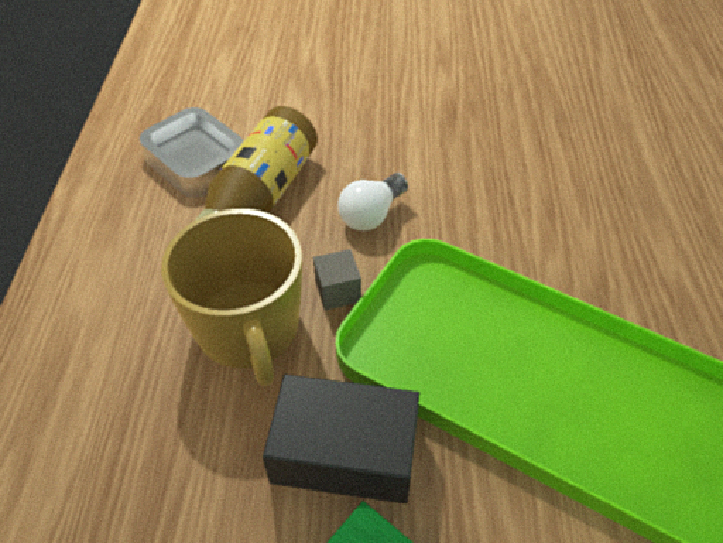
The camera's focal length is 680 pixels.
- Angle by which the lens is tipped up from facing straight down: 39 degrees
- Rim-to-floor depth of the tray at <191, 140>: 0.013 m
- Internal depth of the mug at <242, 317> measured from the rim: 0.062 m
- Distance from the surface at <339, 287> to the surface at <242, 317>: 0.086 m
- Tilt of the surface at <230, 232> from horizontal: 86 degrees
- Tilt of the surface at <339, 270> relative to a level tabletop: 0 degrees
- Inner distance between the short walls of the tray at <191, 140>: 0.061 m
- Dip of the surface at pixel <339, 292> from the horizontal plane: 90 degrees
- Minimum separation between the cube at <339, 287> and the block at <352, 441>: 0.073 m
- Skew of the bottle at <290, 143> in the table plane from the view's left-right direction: 67 degrees
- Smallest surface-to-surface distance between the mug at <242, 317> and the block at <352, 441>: 0.006 m
